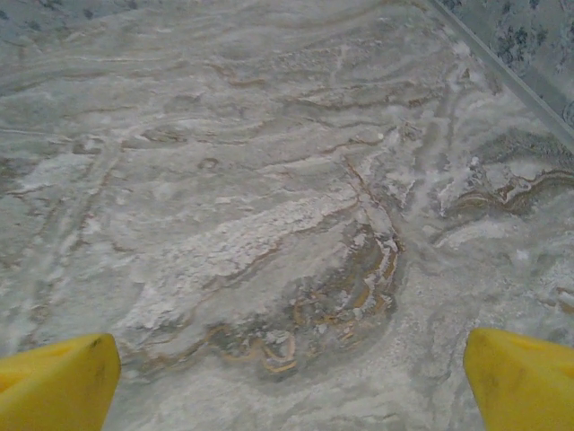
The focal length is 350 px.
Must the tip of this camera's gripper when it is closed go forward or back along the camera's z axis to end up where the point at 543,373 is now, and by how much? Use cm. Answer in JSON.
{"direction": "back", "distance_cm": 2.6}

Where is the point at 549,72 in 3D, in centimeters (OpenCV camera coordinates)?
(22.1, -12.2, 29.4)

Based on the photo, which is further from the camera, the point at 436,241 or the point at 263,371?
the point at 436,241

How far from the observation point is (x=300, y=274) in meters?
0.196

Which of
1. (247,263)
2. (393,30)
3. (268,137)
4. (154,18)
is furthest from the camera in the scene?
(154,18)

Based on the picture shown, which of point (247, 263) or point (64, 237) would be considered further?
point (64, 237)

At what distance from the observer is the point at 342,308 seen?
0.183m

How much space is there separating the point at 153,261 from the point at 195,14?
294 millimetres

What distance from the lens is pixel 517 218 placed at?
0.661 ft

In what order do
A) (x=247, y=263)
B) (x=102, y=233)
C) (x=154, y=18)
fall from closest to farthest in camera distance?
1. (x=247, y=263)
2. (x=102, y=233)
3. (x=154, y=18)

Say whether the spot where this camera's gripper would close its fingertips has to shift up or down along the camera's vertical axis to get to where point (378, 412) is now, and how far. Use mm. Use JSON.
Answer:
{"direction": "down", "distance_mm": 53}

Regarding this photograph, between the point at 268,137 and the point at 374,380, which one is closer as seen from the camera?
the point at 374,380

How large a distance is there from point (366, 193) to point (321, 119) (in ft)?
0.247

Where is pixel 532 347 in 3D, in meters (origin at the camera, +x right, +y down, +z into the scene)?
(0.055, 0.030, 0.077)

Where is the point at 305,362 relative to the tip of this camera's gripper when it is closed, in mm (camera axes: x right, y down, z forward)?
(7, 36, 77)

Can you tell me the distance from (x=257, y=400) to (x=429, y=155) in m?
0.181

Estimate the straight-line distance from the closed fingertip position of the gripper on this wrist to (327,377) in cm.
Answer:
8.5

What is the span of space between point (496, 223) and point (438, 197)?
0.035 m

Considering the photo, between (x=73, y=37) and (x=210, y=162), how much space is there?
26.5 centimetres

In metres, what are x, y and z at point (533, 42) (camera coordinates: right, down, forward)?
(0.218, -0.154, 0.309)

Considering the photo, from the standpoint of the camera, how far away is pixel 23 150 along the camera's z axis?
0.917ft

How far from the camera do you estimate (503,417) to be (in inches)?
3.14

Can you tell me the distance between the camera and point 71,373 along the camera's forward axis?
7.6 cm

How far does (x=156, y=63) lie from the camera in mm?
329

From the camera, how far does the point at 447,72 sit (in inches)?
11.01

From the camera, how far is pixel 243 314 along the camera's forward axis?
0.613 ft

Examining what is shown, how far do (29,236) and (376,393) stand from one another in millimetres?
235
